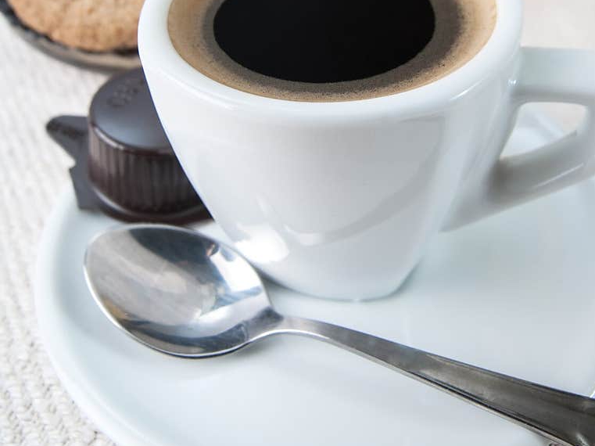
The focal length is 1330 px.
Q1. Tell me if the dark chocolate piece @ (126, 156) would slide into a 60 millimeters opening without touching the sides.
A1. Yes

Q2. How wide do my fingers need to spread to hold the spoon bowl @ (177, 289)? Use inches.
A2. About 1.0 inches

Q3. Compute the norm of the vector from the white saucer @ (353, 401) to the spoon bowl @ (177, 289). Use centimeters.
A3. About 4.4 centimeters

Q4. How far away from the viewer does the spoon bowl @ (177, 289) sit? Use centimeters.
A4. About 26.1 centimeters

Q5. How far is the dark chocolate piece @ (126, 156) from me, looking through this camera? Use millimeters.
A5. About 282 millimeters

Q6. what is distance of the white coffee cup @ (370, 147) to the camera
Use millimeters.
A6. About 230 millimeters

